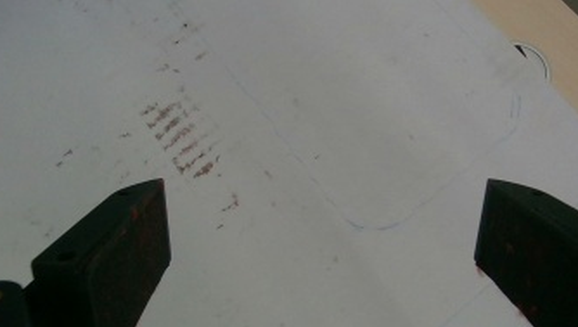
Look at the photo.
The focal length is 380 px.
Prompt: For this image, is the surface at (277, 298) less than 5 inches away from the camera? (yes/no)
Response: no

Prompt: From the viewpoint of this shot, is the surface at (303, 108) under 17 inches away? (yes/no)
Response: yes

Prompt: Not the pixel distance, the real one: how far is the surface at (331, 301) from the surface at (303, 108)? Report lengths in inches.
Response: 6.2

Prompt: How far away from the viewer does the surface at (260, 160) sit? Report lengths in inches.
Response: 12.2

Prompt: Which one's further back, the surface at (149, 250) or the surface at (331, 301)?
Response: surface at (331, 301)

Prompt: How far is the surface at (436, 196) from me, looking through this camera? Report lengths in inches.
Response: 11.9

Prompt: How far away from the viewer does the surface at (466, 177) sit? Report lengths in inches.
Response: 12.1

